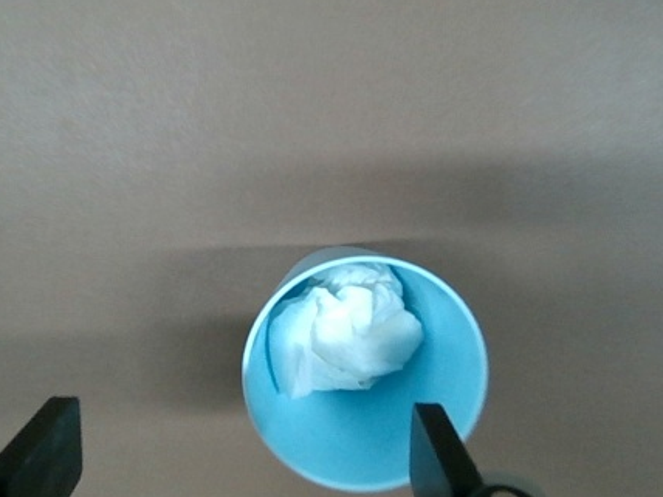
At what distance from the camera does the cup @ column 366, row 421 appear? Round it. Use a full sentence.

Relative to the camera, the cup @ column 366, row 421 sits at a depth of 23 cm.

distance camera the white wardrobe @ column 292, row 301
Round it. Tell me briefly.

I can't spot any white wardrobe.

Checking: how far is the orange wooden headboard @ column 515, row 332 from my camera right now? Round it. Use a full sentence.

No orange wooden headboard in view, so I can't say.

How much distance lies between the point at column 406, row 285 and the point at column 349, row 301, point to point? Round it. Use a full sentence.

The estimated distance from the point at column 349, row 301 to the point at column 406, row 285 is 3 cm.

